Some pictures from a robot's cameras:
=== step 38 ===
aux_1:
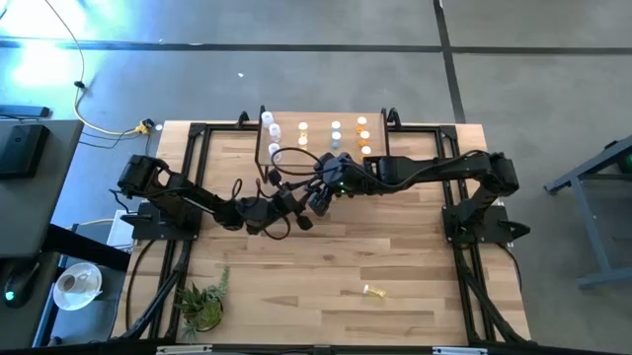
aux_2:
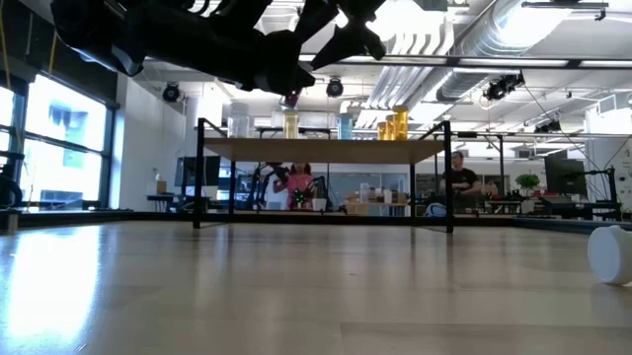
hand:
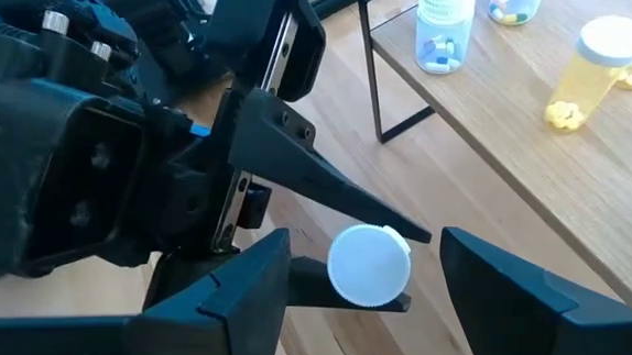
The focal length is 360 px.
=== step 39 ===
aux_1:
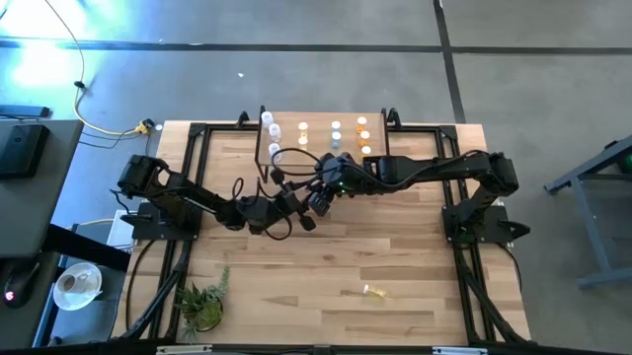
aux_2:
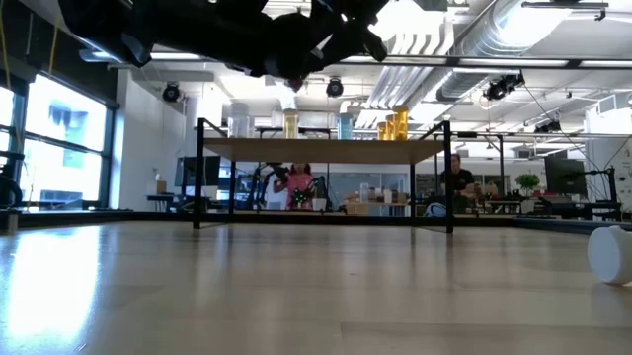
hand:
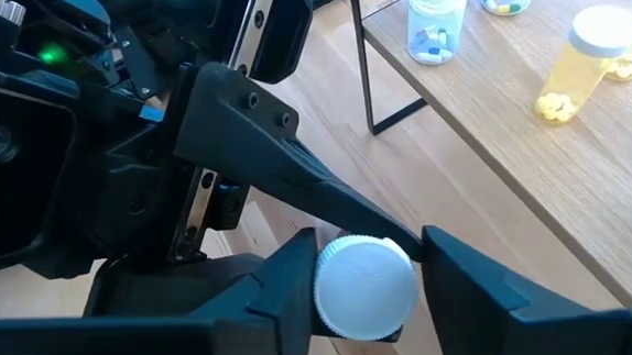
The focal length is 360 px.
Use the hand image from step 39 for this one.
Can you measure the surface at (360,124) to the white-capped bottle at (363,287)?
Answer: 330 millimeters
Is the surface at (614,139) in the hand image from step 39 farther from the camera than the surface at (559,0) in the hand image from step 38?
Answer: no
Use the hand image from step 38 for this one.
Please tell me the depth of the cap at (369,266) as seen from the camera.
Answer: 111 millimeters
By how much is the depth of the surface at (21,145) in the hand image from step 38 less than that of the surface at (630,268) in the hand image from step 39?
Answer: 69 millimeters
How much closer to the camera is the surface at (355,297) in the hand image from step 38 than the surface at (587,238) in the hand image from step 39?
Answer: 58 millimeters
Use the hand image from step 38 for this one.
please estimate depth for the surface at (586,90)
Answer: 173 millimeters
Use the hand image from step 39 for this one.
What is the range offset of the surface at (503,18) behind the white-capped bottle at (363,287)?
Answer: 157 millimeters
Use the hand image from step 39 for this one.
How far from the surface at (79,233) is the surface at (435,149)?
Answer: 333 millimeters
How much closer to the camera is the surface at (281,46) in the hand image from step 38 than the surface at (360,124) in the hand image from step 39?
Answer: 254 millimeters
